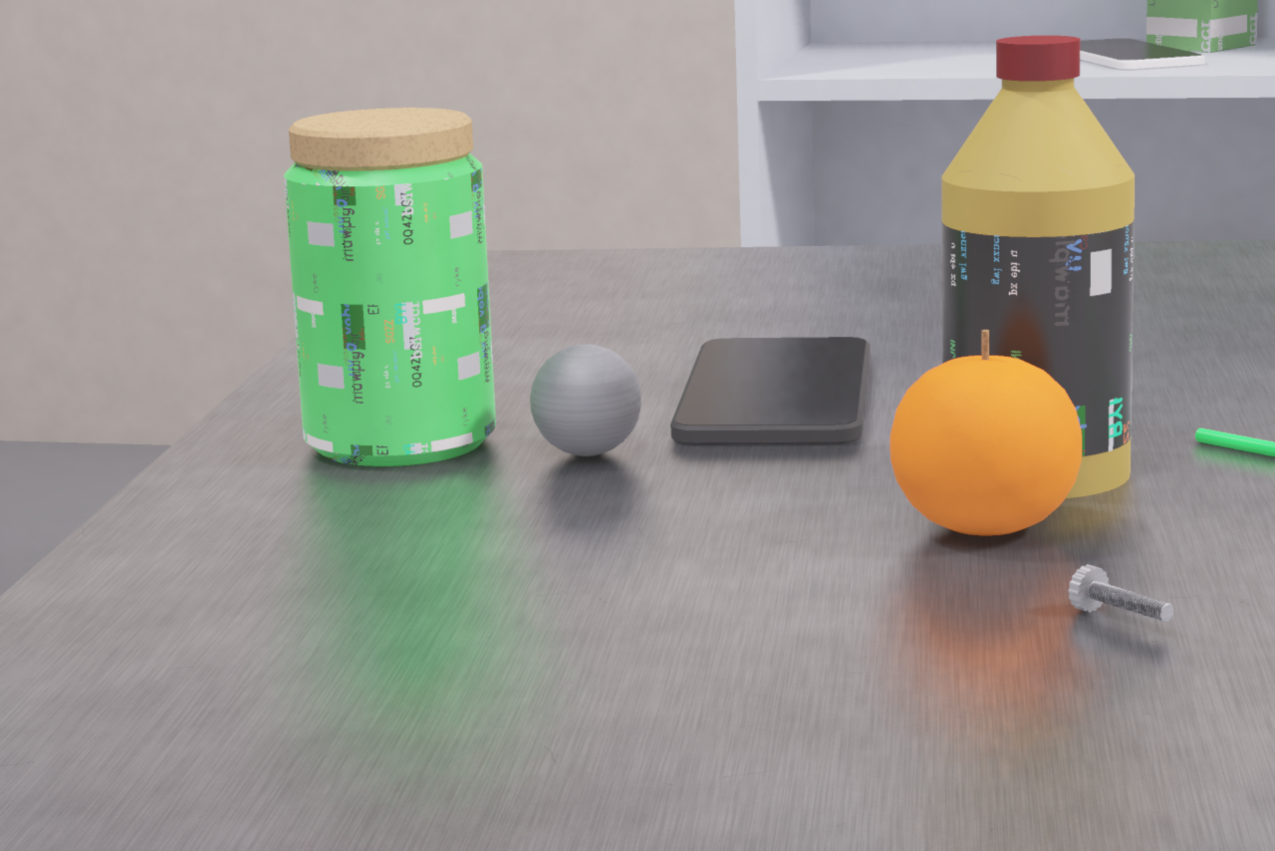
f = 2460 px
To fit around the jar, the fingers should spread 0.08 m.
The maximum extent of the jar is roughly 0.14 m.
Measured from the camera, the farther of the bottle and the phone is the phone.
